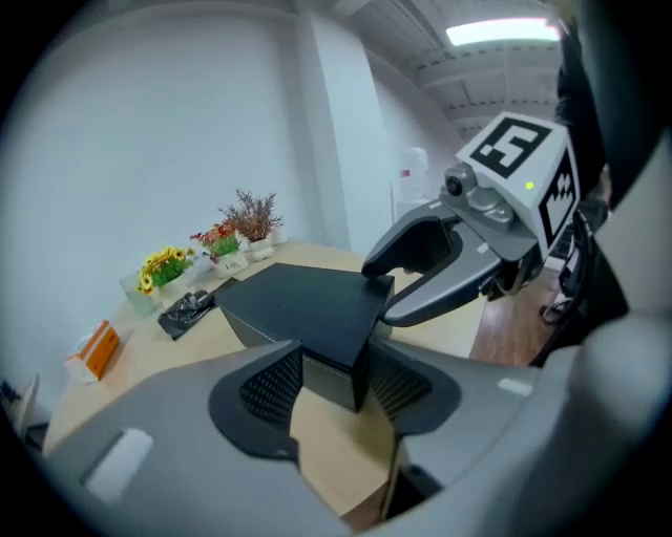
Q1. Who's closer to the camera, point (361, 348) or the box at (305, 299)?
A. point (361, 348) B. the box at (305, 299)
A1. A

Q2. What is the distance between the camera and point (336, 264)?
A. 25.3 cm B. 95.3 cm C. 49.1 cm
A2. C

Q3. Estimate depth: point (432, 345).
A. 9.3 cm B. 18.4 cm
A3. B

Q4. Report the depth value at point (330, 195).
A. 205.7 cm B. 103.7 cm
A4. B

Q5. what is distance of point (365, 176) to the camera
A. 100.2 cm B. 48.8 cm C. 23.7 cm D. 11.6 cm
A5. A

